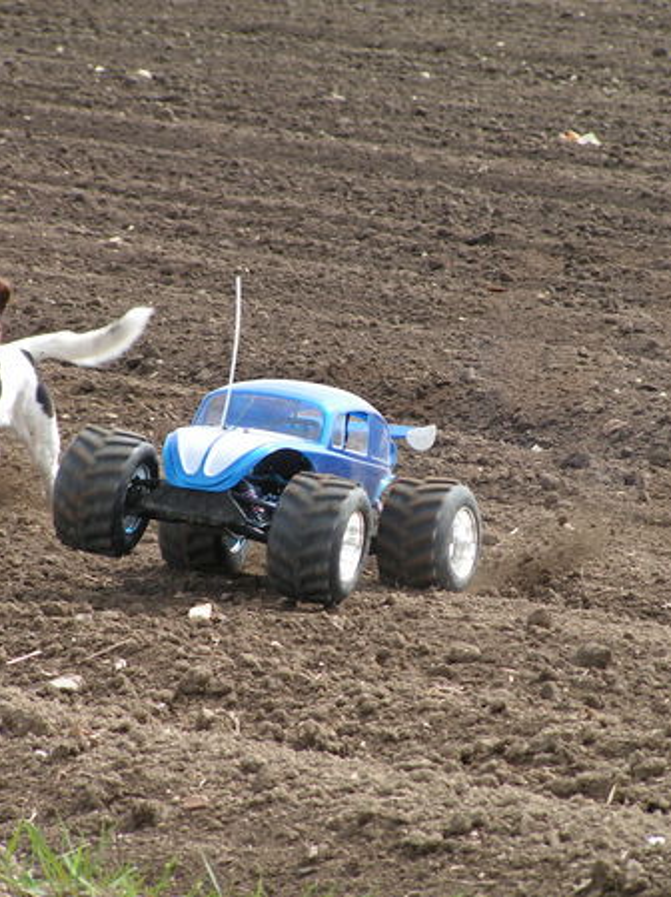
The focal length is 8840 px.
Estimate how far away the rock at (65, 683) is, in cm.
1070.0
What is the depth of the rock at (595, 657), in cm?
1092.5
